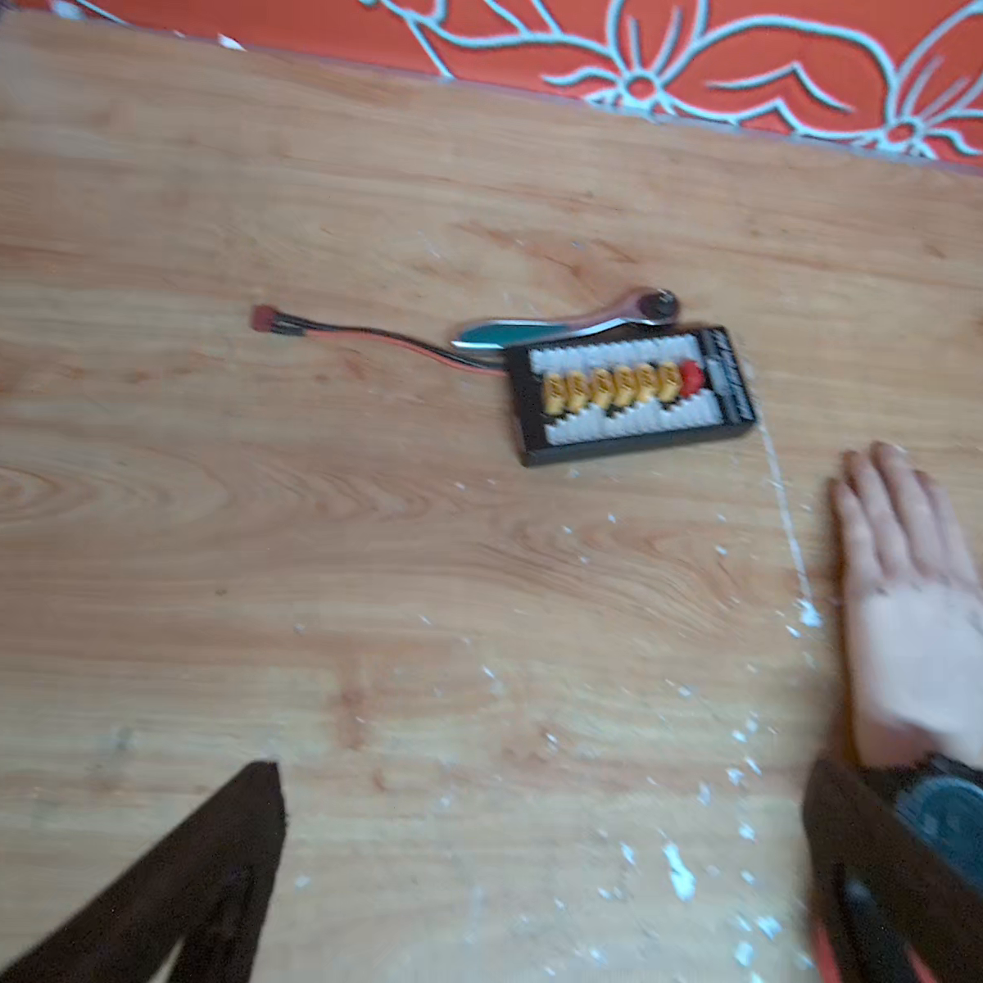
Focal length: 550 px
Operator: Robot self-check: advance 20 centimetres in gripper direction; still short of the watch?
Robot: no
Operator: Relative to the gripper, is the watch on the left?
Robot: no
